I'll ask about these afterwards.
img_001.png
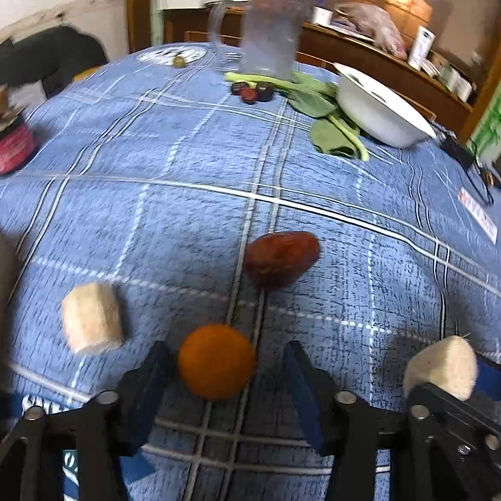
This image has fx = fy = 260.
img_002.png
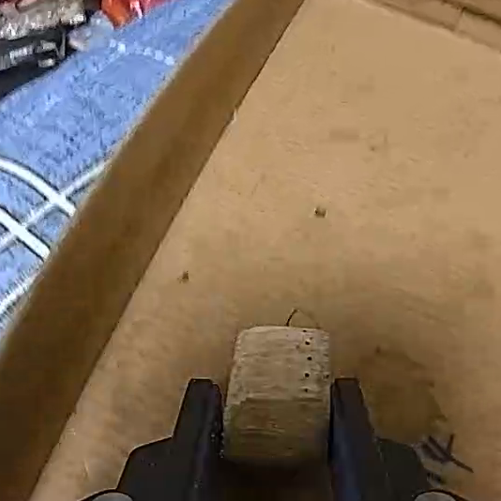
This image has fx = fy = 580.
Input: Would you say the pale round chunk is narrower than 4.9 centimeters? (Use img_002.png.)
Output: yes
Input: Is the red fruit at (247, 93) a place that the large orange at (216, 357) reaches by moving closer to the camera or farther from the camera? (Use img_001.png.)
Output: farther
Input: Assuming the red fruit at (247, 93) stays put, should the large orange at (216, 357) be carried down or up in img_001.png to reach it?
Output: up
